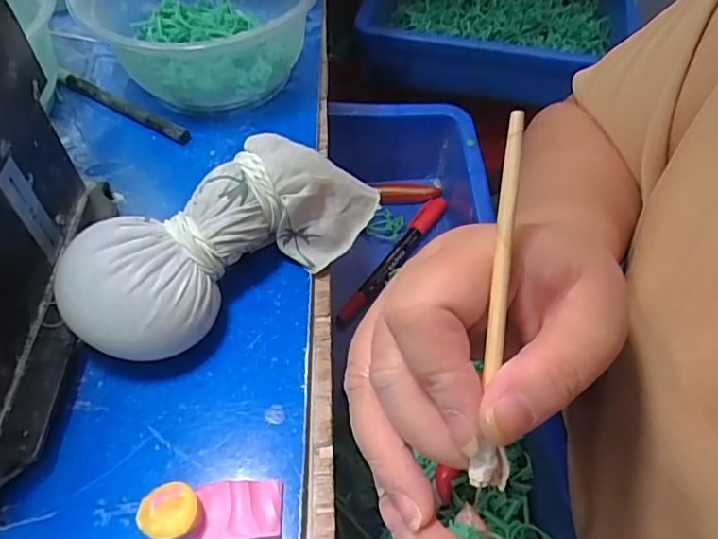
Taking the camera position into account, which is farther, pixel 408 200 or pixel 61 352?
pixel 408 200

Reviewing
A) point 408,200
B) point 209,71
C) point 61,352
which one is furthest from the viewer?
point 408,200

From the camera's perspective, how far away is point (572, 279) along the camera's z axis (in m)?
0.175

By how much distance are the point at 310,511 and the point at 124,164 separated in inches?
8.24

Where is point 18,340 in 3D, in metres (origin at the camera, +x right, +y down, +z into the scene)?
(-0.135, 0.028, 0.226)

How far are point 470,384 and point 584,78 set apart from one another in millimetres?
277

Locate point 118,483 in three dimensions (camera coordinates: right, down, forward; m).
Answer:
(-0.090, 0.080, 0.214)

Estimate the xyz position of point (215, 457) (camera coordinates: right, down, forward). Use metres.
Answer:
(-0.055, 0.072, 0.220)

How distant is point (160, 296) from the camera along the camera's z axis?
8.49 inches

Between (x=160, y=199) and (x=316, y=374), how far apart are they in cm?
13.0

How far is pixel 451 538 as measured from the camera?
16.7cm

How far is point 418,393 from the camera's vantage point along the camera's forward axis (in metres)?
0.166

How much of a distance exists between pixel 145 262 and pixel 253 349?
0.197 feet

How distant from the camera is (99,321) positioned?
212mm

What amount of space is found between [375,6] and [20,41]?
49.2cm

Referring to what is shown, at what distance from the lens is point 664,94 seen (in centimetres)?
27.8

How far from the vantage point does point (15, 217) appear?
0.736 feet

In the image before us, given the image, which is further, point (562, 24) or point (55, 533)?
point (562, 24)

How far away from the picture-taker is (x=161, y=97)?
0.326 metres

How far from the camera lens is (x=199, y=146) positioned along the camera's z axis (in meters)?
0.319

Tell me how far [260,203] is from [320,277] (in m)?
0.048

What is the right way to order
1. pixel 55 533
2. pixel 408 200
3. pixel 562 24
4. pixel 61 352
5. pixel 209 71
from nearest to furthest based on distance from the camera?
pixel 55 533 → pixel 61 352 → pixel 209 71 → pixel 408 200 → pixel 562 24

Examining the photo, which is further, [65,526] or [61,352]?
[61,352]
